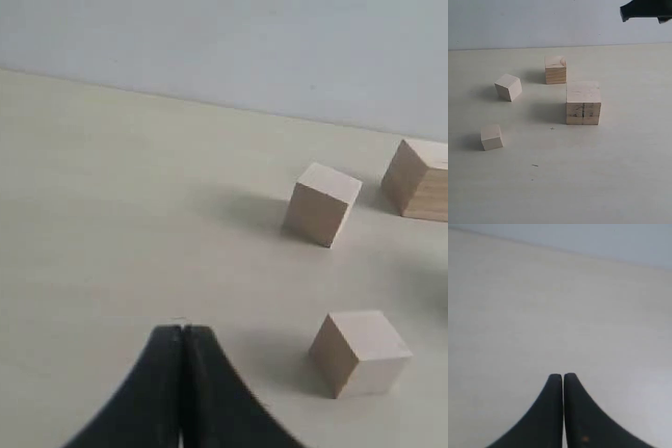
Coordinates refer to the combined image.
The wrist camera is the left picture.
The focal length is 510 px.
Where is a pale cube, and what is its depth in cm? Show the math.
Location: (324, 202)
Opposite edges: (304, 237), (335, 170)
Size in pixels = √((335 - 304)² + (237 - 170)²) = 74 px
Physical size ≈ 6.8 cm
Distance = focal length · physical size / size in pixels = 510 · 6.8 / 74 = 46.9 cm
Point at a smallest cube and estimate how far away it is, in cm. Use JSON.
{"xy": [360, 350], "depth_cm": 31.0}
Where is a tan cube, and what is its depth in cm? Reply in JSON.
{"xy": [431, 179], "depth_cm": 49.9}
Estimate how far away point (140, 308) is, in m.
0.360
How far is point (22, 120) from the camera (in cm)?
55.1
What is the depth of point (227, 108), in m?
0.671
